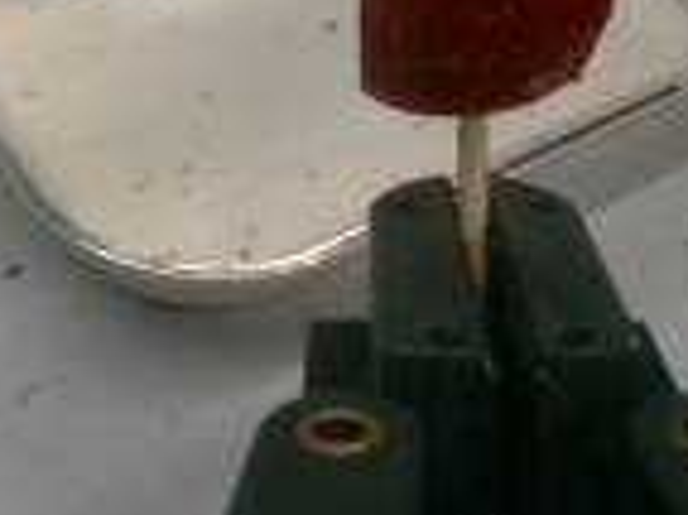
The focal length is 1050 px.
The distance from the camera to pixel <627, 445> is 69 millimetres.
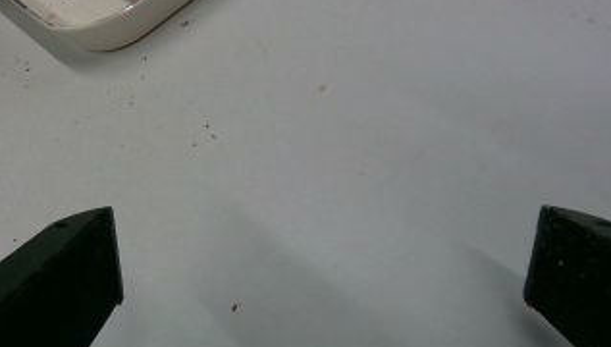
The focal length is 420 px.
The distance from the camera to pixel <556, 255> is 79 millimetres.
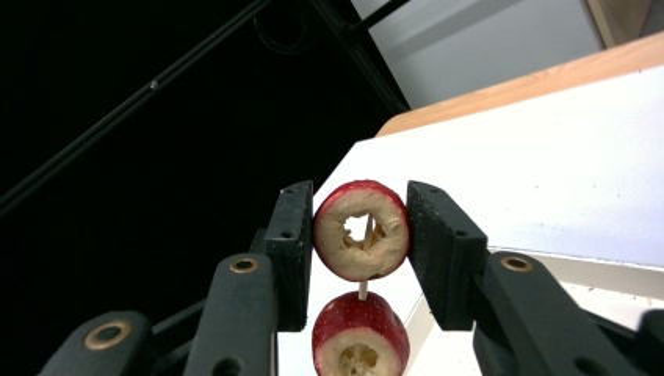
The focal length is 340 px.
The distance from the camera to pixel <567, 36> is 1214 millimetres.
